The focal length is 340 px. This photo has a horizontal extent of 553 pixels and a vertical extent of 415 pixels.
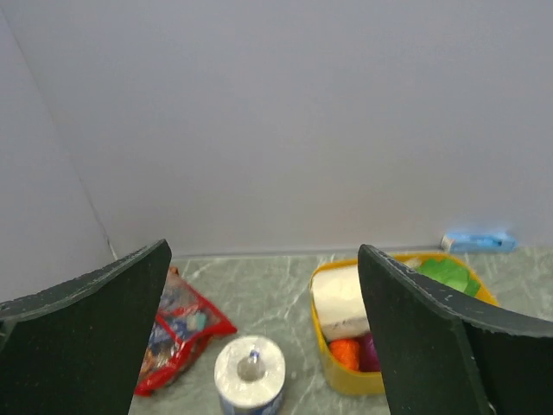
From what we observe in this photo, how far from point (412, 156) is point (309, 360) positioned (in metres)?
0.422

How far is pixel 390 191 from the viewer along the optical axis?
0.697m

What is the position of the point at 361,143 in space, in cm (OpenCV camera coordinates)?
(15.6, -11.9, 61.2)

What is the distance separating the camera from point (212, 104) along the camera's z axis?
536 mm

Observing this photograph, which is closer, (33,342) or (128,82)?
(33,342)

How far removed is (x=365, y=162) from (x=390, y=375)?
1.843 feet

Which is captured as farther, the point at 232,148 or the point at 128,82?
the point at 232,148

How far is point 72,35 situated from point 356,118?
1.443ft

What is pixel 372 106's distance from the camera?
56.3cm

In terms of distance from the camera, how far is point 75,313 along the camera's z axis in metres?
0.082

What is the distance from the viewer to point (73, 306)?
0.081m

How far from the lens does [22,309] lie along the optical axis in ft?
0.244

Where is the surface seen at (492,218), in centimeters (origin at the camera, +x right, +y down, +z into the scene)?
(50.3, 2.0, 77.7)

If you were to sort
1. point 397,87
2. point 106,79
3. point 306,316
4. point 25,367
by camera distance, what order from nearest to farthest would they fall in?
point 25,367 → point 106,79 → point 397,87 → point 306,316

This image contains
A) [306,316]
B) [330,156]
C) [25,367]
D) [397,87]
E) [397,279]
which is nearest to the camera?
[25,367]

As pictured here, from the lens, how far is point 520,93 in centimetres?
56.5

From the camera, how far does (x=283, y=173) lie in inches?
25.29

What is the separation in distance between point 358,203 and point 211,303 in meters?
0.366

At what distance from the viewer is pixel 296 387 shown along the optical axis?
569 mm

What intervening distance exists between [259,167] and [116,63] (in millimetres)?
280

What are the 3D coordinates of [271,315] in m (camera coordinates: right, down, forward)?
(-0.007, 0.209, 0.671)

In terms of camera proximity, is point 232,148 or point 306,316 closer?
point 232,148

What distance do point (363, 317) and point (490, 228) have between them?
0.487 meters
